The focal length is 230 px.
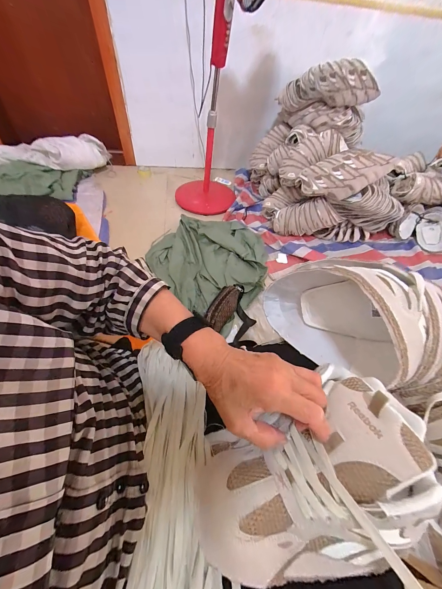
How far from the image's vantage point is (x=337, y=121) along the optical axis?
1.28 meters

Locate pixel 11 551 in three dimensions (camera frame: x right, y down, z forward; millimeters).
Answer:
(-124, 150, 142)

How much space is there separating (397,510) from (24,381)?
301 millimetres

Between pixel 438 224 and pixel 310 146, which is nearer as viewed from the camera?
pixel 310 146

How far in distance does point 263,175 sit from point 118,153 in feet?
5.16

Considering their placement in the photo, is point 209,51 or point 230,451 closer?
point 230,451

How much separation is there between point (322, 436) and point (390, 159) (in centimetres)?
140.2

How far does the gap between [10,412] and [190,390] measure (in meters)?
0.20

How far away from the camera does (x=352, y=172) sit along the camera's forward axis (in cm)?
106.4

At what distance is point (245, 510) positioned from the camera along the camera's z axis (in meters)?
0.21

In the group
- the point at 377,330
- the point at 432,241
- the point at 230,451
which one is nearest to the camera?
the point at 230,451

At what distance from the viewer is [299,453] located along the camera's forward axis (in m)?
0.23

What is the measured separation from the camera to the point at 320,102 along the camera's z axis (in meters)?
1.23

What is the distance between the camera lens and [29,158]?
5.298 feet

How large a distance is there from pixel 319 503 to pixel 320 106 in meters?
1.73

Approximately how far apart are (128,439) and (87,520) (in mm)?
71

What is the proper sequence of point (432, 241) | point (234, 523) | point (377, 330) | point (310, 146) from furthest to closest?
point (432, 241) → point (310, 146) → point (377, 330) → point (234, 523)

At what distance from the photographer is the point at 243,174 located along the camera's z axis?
1762 mm

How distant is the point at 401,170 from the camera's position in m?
1.29

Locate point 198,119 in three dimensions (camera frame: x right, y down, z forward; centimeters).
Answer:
(-14.8, -112.5, 136.1)

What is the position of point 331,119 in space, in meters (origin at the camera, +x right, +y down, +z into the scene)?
(0.651, -1.050, 1.277)

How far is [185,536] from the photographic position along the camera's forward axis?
0.803 ft

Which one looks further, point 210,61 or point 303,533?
point 210,61
